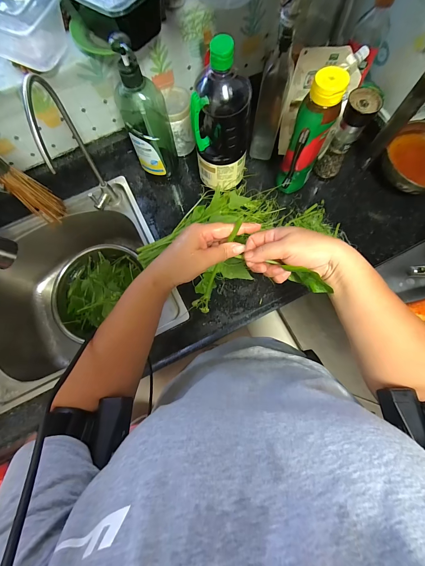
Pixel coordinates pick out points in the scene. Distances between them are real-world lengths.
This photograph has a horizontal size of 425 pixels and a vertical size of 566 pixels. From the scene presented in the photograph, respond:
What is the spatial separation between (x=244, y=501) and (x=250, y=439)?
0.126 feet

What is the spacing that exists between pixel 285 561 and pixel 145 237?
57.6 centimetres

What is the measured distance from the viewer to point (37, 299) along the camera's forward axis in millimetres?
755

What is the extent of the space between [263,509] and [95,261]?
0.713 meters

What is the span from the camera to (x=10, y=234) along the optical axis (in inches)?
25.12

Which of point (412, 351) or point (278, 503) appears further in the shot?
point (412, 351)

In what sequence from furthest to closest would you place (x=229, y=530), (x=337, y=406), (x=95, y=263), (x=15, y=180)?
(x=95, y=263)
(x=15, y=180)
(x=337, y=406)
(x=229, y=530)

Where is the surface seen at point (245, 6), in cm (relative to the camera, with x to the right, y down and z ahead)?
(6.6, -55.4, 50.4)

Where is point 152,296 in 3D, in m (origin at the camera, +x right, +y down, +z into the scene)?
(-0.073, 0.016, 0.310)

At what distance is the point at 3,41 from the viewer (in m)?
0.403

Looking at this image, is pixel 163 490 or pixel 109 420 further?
pixel 109 420

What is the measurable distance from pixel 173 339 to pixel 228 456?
0.367 meters

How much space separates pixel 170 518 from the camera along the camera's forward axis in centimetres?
15.1

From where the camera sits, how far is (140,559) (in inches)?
5.24

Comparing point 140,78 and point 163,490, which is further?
point 140,78

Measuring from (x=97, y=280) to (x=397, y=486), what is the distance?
72.6cm

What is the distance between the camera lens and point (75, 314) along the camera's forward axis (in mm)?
713

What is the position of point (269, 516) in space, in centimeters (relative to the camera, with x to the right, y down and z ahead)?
(3.4, 14.1, 15.2)

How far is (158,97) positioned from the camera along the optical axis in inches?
18.69

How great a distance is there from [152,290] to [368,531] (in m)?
0.266

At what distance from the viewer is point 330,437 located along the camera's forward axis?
188 millimetres

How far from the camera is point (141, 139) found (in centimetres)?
51.9

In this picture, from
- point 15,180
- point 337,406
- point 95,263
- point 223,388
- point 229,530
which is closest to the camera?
point 229,530
